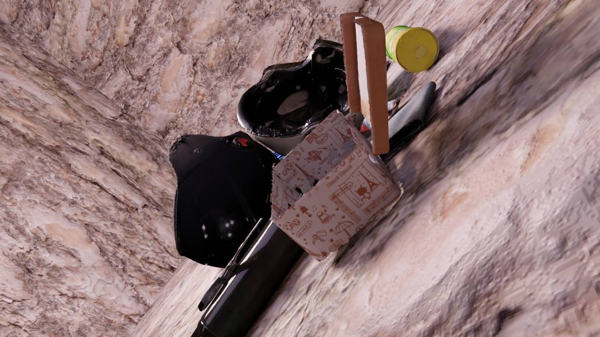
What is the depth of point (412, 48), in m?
0.76
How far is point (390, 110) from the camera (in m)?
0.70
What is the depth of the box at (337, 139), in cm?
51.3
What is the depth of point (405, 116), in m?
0.59
